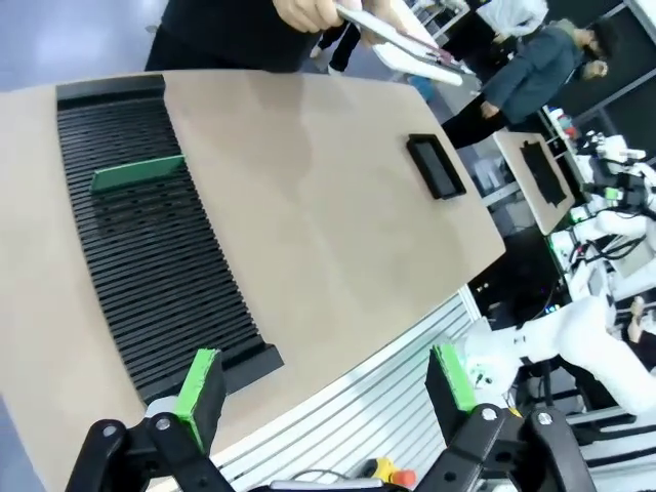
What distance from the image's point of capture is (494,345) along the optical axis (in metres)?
0.919

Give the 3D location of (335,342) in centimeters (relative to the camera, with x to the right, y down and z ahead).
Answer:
(1.3, 14.4, 57.4)

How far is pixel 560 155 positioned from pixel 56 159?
4.762 metres

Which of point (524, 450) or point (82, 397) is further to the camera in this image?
point (82, 397)

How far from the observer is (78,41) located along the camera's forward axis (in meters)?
1.369

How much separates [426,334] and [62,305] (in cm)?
82.1

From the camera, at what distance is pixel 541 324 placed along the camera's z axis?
84.1cm

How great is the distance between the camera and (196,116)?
0.575 m

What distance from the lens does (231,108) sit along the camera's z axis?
626 millimetres

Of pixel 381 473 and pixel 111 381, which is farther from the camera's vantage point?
pixel 381 473

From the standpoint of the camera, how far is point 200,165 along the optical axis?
0.546 metres

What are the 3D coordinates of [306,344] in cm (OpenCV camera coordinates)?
(-3.1, 13.9, 54.2)

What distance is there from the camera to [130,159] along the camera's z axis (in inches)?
18.12

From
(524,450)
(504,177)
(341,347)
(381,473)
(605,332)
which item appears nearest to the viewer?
(524,450)

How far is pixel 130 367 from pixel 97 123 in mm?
342

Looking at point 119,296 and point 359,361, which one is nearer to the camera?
point 119,296

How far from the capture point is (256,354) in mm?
447

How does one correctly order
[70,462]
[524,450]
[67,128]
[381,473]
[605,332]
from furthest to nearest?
[605,332] > [381,473] > [67,128] > [70,462] > [524,450]

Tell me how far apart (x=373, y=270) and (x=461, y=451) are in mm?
606

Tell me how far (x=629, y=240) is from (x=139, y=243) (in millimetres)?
2356

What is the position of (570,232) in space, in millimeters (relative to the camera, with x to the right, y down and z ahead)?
(1308, -105, 1707)

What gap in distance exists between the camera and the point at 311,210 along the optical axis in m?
0.645

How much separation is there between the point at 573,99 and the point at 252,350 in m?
4.844
